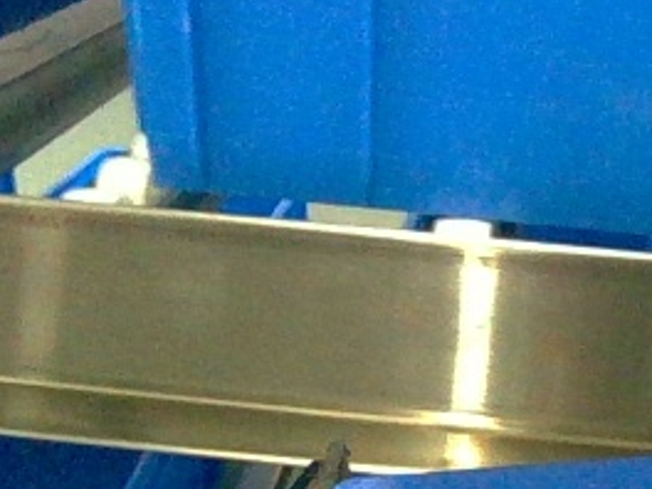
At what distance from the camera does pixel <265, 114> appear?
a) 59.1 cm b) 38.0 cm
b
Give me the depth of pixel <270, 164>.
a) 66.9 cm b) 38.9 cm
b
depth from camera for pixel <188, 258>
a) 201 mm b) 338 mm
b
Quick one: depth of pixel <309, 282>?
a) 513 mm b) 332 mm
b
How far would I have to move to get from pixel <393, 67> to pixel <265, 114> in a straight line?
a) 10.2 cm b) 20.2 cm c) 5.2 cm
c
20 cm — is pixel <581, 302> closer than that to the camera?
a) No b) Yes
a
